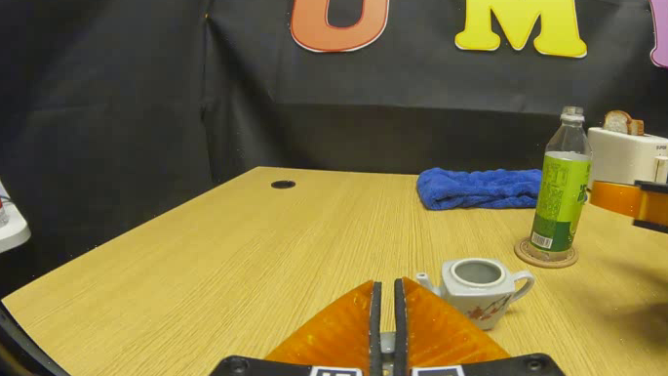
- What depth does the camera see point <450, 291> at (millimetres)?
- 211 millimetres
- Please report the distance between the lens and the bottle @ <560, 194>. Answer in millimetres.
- 278 millimetres
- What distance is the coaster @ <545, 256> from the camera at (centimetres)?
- 31 centimetres
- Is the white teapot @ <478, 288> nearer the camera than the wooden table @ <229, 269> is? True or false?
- True
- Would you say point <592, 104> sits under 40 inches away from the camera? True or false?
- True
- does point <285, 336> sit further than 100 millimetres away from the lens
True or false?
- True
